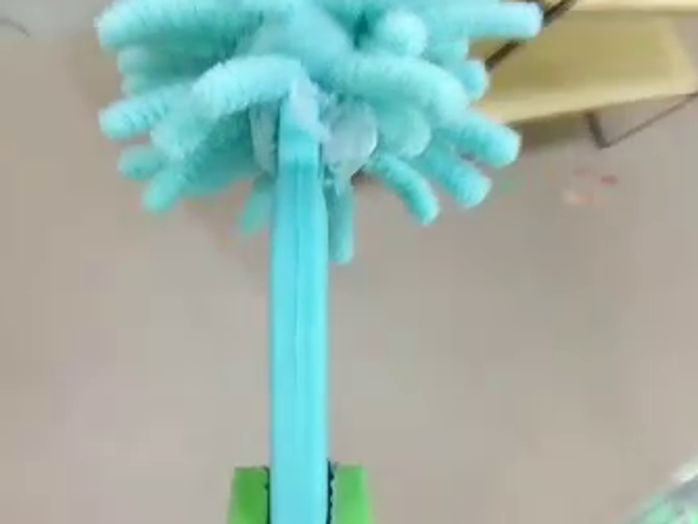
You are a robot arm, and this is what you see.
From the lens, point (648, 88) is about 66.8 cm away.
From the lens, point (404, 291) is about 68.3 cm away.
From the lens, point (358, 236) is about 67.6 cm away.
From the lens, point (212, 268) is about 61.1 cm away.
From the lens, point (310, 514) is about 12.1 cm away.
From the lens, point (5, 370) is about 51.8 cm away.
